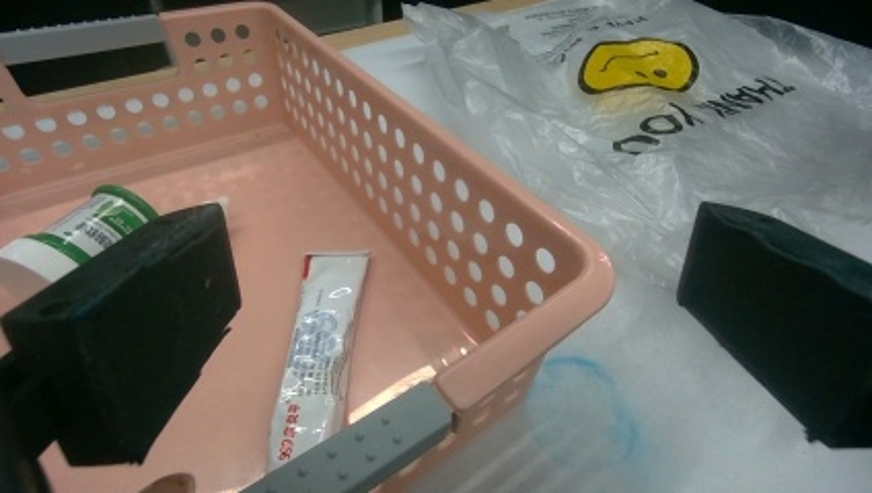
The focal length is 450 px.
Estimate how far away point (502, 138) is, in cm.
33.1
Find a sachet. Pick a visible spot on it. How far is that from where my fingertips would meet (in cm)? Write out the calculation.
Where the fingertips would meet: at (456, 227), depth ≈ 10.8 cm
Sachet: at (315, 348), depth ≈ 18.2 cm
Forward = object depth - fingertip depth = 18.2 - 10.8 = 7.4 cm
Right of the fingertips ≈ -5.4 cm
Down from the fingertips ≈ 4.6 cm
Distance = √(forward² + right² + down²) = √(7.4² + (-5.4)² + 4.6²) = 10.3 cm
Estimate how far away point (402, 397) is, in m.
0.095
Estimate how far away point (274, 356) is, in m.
0.194
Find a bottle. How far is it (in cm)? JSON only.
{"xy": [83, 233], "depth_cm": 19.3}
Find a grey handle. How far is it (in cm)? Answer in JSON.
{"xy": [360, 452], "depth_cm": 8.6}
